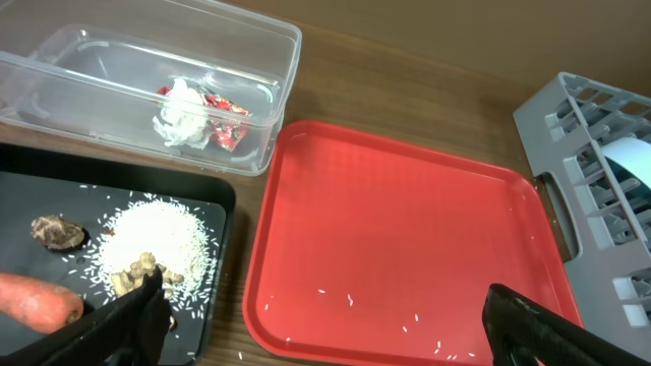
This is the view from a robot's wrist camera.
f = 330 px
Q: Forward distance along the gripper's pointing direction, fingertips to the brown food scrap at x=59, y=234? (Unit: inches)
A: 6.8 inches.
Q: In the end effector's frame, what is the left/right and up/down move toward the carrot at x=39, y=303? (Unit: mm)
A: Left: 228 millimetres, then down: 128 millimetres.
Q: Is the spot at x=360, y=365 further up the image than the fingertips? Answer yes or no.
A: No.
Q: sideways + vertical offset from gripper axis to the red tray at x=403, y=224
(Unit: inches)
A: Right: 4.0 inches, then down: 6.4 inches.
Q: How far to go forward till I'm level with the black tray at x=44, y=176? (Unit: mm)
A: 242 millimetres.
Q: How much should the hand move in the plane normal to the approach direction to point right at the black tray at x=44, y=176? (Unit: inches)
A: Left: 11.7 inches, then down: 2.8 inches.
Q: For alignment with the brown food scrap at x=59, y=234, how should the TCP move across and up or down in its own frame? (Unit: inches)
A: Left: 9.4 inches, then down: 3.8 inches.
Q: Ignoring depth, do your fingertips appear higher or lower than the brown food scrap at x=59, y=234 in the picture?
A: Lower.
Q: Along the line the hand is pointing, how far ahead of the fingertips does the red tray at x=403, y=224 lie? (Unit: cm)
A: 29.1 centimetres.
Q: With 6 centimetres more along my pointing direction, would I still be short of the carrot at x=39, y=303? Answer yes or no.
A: Yes.
